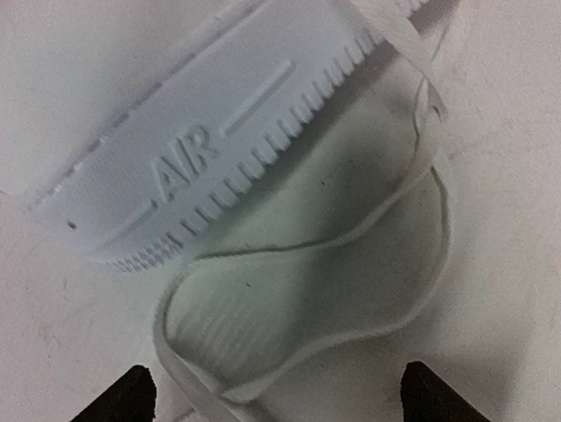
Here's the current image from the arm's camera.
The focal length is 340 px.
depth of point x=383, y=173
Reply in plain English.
11.9 centimetres, roughly.

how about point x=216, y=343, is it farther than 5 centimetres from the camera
yes

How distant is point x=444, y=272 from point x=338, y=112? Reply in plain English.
Looks like 7.2 centimetres.

